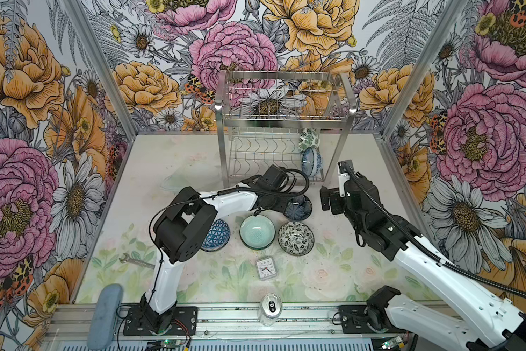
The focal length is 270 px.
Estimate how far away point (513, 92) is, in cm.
68.2
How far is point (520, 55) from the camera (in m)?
0.666
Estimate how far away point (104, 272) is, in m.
0.833
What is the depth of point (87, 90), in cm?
92.0
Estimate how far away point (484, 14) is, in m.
0.759
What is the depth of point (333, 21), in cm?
89.5
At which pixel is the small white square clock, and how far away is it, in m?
(266, 269), 0.826 m
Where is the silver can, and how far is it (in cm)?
(271, 304), 65.5 cm
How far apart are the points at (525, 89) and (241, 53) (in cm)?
80.3
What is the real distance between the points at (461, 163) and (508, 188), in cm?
15.9
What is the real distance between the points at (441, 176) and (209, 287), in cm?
87.1
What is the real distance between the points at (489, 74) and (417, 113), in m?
0.312
